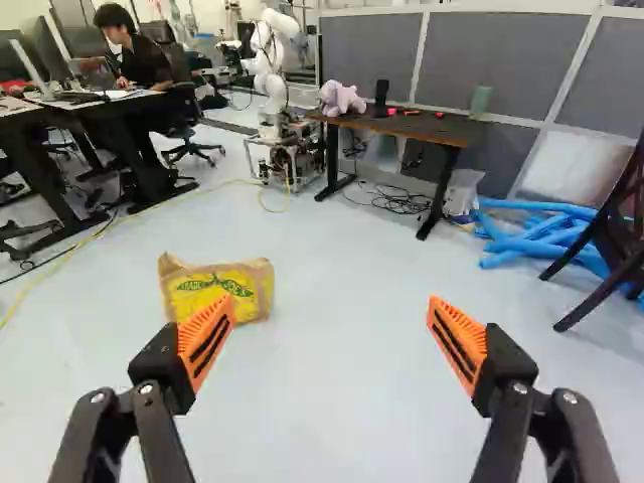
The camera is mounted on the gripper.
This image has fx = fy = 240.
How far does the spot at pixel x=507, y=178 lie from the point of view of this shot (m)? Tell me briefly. 1.53 m from the camera.
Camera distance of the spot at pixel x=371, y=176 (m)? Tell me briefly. 2.10 m.
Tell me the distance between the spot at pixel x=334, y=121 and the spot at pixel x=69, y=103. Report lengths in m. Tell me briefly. approx 1.50 m
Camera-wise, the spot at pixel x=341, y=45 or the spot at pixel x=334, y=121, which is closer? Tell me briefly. the spot at pixel x=334, y=121
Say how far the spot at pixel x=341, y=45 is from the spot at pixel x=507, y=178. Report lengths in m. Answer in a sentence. My estimate is 1.45 m.
